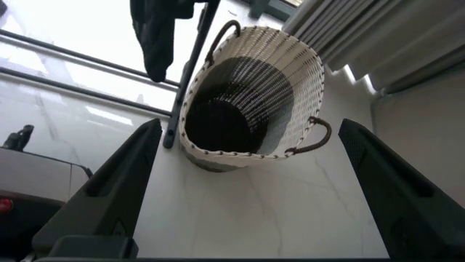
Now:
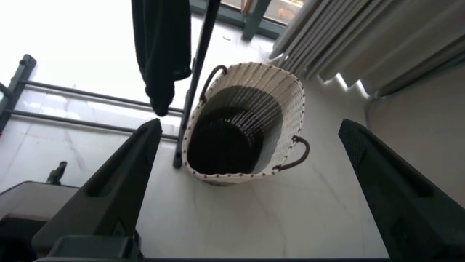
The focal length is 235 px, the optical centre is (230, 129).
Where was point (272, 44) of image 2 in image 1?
[280, 25]
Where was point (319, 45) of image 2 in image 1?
[333, 29]
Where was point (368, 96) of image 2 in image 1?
[374, 92]
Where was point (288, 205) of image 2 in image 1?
[286, 199]
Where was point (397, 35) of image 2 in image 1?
[417, 25]
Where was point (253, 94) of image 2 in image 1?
[262, 71]
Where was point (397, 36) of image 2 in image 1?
[416, 27]
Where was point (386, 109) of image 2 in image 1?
[393, 107]
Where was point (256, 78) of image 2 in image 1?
[270, 49]
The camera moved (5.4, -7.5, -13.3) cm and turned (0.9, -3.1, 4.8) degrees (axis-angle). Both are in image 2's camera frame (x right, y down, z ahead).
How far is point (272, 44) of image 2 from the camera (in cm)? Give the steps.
In image 1: (280, 25)
Lens distortion: small
Corrected for the turn = (280, 25) rotated by (-0.9, 3.1, -4.8) degrees = (284, 24)
Parallax in y = 24 - 44 = -20 px
Pixels from centre = 24 - 129 = -105 px
Depth = (focal length * move down - pixels from centre * move ahead) / parallax = (235 * (-7.5) - (-105) * (-13.3)) / (-20) = (-1762.5 - 1396.5) / (-20) = -3159 / (-20) = 157.9 cm
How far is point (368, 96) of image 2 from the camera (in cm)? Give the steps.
In image 1: (374, 92)
Lens distortion: small
Corrected for the turn = (374, 92) rotated by (-0.9, 3.1, -4.8) degrees = (388, 82)
Parallax in x = 388 - 368 = 20 px
Pixels from centre = 388 - 230 = 158 px
Depth = (focal length * move right - pixels from centre * move ahead) / parallax = (235 * 5.4 - 158 * (-13.3)) / 20 = (1269 - (-2101.4)) / 20 = 3370.4 / 20 = 168.5 cm
